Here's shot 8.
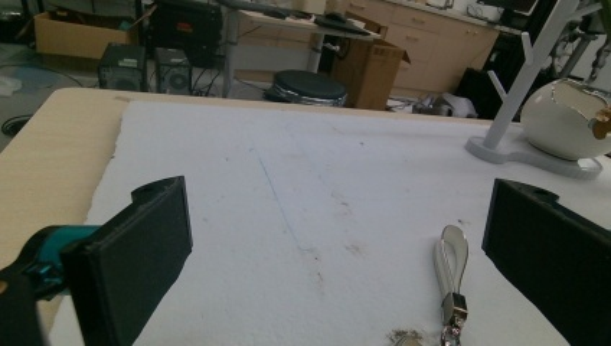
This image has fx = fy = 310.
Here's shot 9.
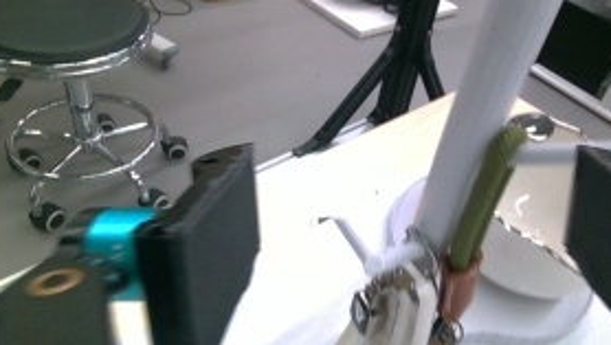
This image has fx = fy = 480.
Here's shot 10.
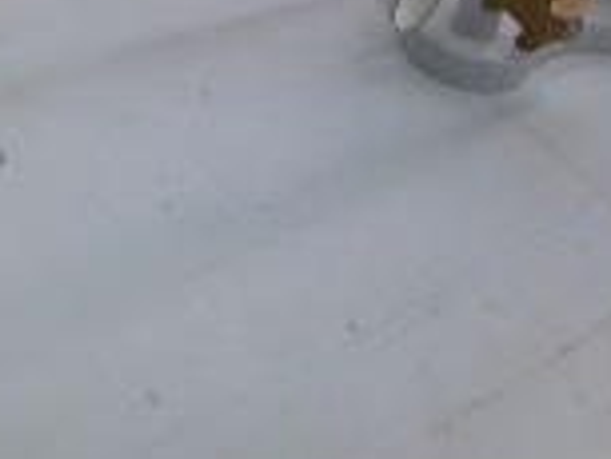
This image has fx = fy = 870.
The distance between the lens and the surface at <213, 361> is 0.249 meters.
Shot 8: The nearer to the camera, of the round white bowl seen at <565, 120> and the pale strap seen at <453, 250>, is the pale strap.
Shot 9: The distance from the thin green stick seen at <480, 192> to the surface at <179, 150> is 1.236 meters.
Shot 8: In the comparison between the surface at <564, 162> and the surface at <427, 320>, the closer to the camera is the surface at <427, 320>.
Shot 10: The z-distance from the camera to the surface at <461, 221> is 0.310 meters.
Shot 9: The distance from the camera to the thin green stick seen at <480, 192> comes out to 0.167 meters.
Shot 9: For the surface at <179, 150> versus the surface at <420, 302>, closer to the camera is the surface at <420, 302>.
